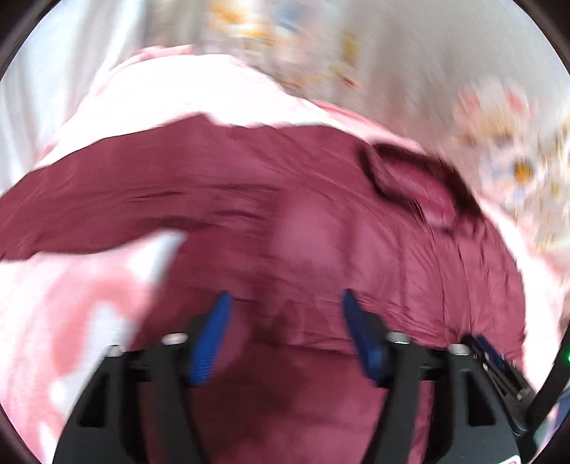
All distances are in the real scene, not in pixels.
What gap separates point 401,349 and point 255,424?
0.329 ft

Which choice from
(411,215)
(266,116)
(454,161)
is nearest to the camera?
(411,215)

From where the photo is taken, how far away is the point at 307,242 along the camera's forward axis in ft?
0.59

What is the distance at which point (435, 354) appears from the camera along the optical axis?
6.5 cm

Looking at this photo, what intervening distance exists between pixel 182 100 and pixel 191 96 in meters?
0.01

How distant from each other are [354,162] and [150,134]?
0.27 m

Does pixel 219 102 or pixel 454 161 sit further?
pixel 454 161

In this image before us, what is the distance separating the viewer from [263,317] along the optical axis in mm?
146

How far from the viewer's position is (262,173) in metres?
0.22

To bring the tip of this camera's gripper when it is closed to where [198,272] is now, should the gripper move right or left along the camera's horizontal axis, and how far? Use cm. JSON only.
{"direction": "left", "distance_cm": 6.5}

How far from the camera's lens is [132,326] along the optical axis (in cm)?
11.9

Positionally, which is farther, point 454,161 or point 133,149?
point 454,161

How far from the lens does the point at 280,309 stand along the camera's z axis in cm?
14.9

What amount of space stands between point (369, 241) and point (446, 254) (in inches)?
4.74

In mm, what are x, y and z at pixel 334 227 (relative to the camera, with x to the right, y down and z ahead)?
(43, -11, 191)

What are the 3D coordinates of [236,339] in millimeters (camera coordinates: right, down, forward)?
(-33, 66, 135)

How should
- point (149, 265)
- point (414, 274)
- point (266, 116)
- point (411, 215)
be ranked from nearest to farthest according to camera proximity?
point (149, 265)
point (414, 274)
point (411, 215)
point (266, 116)

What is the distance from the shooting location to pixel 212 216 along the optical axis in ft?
0.59

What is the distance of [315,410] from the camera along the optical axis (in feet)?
0.37

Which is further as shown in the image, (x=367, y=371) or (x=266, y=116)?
(x=266, y=116)

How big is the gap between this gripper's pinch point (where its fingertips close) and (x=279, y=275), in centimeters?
3.6

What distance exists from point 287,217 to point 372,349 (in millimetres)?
142

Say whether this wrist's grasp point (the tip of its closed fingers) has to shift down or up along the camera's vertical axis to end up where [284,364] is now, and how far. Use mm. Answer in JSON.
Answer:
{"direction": "down", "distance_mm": 47}

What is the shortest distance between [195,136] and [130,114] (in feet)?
0.44

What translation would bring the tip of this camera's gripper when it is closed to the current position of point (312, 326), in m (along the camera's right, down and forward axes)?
(0.019, 0.025, 0.013)

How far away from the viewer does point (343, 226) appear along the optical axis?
0.637 ft

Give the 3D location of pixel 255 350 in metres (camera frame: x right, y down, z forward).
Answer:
(-0.020, 0.072, 0.130)
